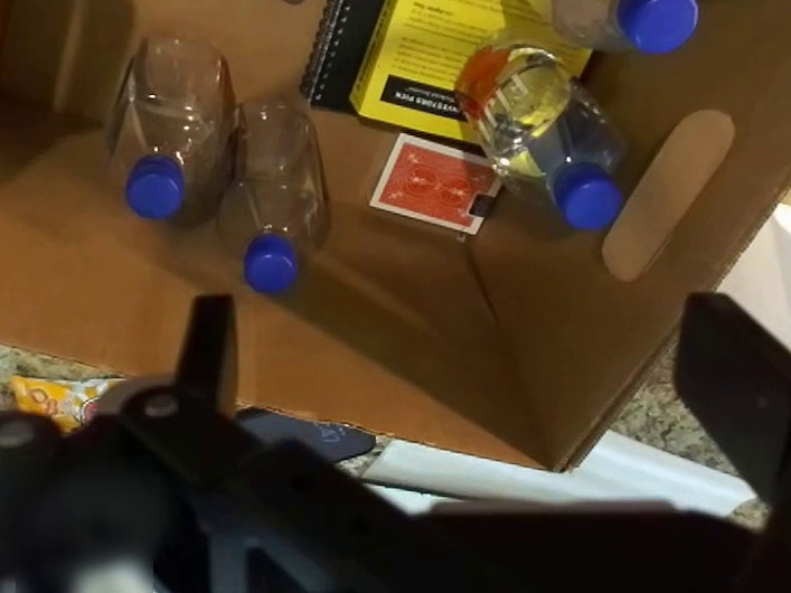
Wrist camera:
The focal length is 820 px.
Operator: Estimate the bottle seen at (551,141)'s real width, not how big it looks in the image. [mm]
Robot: 65mm
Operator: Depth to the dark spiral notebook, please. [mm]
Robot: 550mm
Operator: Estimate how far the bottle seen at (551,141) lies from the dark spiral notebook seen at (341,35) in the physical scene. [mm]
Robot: 177mm
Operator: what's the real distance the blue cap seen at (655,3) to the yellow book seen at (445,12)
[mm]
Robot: 196mm
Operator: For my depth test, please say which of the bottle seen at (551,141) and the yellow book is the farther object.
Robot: the yellow book
